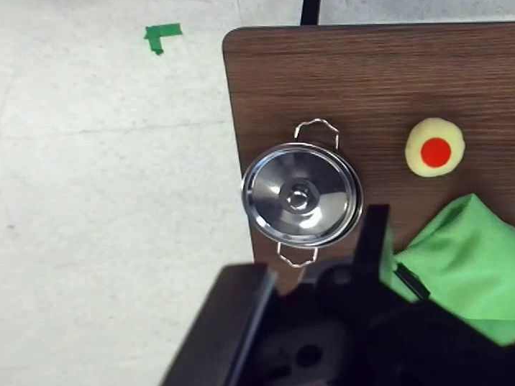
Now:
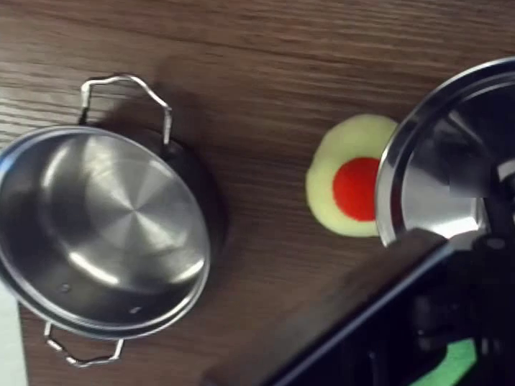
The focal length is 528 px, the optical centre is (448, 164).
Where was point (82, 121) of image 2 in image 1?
[289, 143]
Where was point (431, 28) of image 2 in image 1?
[451, 72]
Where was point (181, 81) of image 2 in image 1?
[333, 116]
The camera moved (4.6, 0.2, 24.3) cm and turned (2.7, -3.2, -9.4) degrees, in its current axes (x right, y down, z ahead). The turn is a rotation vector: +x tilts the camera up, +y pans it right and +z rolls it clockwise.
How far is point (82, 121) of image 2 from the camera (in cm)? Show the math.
In image 1: (289, 143)
Lens distortion: small
Corrected for the turn = (289, 143) rotated by (-2.7, 3.2, 9.4) degrees = (324, 145)
Shift in x = 324 − 82 = 242 px
Pixels from centre = 324 − 448 = -124 px
Depth = (focal length × move right − pixels from centre × move ahead) ÷ shift = (528 × 4.6 − (-124) × 24.3) ÷ 242 = (2428.8 − (-3013.2)) ÷ 242 = 5442 ÷ 242 = 22.5 cm
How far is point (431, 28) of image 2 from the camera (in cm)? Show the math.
In image 1: (451, 72)
Lens distortion: small
Corrected for the turn = (451, 72) rotated by (-2.7, 3.2, 9.4) degrees = (493, 101)
Shift in y = 101 − 28 = 73 px
Pixels from centre = 101 − 164 = -63 px
Depth = (focal length × move down − pixels from centre × move ahead) ÷ shift = (528 × 0.2 − (-63) × 24.3) ÷ 73 = (105.6 − (-1530.9)) ÷ 73 = 1636.5 ÷ 73 = 22.4 cm
